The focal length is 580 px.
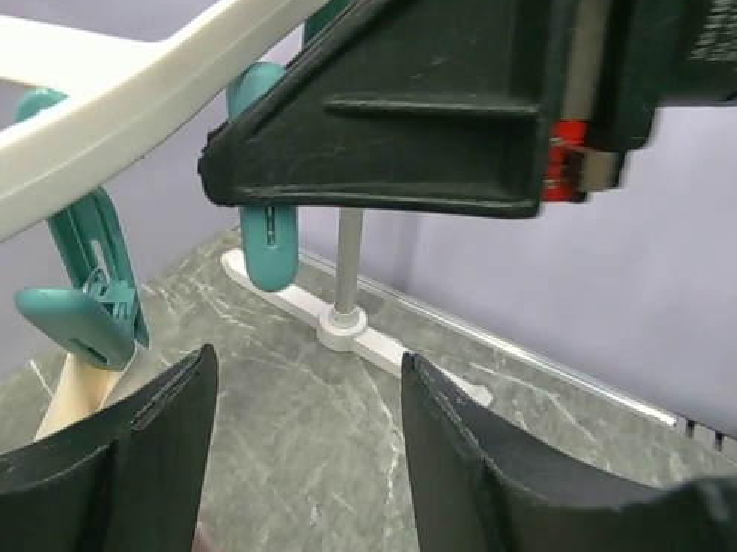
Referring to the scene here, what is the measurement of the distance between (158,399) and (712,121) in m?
0.572

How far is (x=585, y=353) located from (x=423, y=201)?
0.642m

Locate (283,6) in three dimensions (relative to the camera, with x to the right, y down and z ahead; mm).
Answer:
(-22, -68, 148)

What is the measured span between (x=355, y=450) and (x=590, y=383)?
29.6 centimetres

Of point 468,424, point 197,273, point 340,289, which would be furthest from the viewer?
point 197,273

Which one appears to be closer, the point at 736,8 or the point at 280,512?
the point at 736,8

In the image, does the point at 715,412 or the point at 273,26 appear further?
the point at 715,412

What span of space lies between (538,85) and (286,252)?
72mm

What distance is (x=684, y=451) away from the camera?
61.7cm

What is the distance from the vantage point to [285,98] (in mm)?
133

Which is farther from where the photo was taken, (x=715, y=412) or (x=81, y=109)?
(x=715, y=412)

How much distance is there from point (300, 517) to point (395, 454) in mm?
113

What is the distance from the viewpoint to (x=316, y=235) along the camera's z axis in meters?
0.841

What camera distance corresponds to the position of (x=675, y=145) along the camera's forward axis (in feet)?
1.833

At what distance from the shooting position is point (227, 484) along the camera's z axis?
51.7 centimetres

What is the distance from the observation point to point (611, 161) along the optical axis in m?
0.135

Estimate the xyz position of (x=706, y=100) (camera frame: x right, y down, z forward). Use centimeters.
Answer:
(8.7, -4.5, 15.7)

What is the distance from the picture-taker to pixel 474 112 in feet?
0.434

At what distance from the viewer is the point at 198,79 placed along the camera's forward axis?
12.6cm

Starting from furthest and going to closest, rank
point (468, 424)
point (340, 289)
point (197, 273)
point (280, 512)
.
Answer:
point (197, 273) > point (340, 289) > point (280, 512) > point (468, 424)

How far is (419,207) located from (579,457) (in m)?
0.534

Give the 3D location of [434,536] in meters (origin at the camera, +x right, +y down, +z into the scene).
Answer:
(0.012, 0.046, 0.102)

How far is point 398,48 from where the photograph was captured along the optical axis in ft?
0.433
